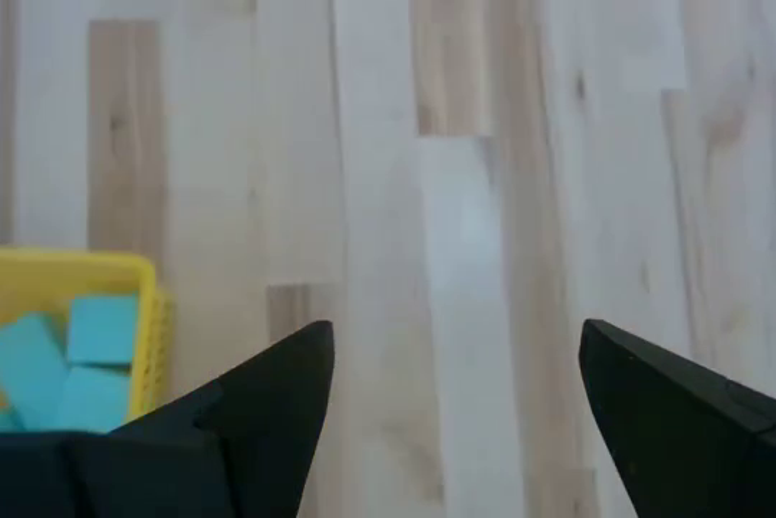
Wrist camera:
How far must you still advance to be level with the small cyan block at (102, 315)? 9.4 cm
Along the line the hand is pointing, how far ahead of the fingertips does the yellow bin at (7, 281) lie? 10.3 cm
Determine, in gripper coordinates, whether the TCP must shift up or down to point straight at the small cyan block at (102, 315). down
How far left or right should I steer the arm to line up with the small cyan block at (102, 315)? left 15.4 cm
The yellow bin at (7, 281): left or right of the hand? left
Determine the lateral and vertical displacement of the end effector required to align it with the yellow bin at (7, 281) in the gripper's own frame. left 20.1 cm, then down 2.8 cm
